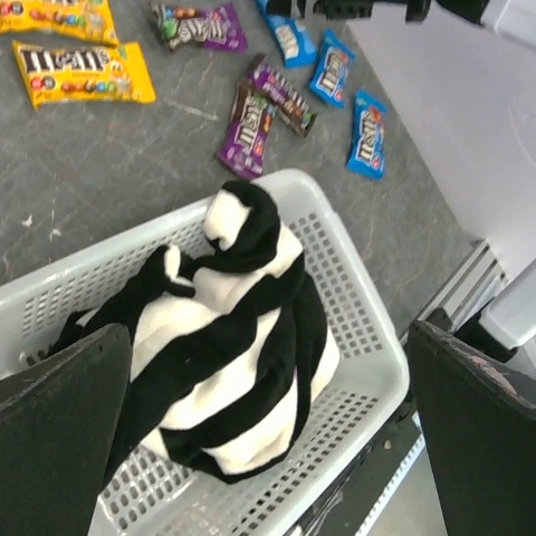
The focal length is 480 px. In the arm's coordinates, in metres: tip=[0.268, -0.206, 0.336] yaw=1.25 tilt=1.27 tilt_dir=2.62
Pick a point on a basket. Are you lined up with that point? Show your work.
Basket: at (373, 336)
Going straight down, the gripper lands at: (61, 396)
Error right in the image ≈ 0.288 m
Error up in the image ≈ 0.065 m
Image right, in the arm's axes = (cos(yaw), sin(yaw)) = (cos(1.25), sin(1.25)) = (0.315, 0.949)
Image up, in the arm's axes = (-sin(yaw), cos(yaw)) = (-0.949, 0.315)
Move = error right × image right + error up × image up = 0.288 × (0.315, 0.949) + 0.065 × (-0.949, 0.315) = (0.029, 0.294) m
Goal = tip + move = (0.268, -0.206) + (0.029, 0.294) = (0.297, 0.088) m
Length of the move = √(0.029² + 0.294²) = 0.295 m
Lined up (within 0.02 m)? 0.295 ≥ 0.02, so no
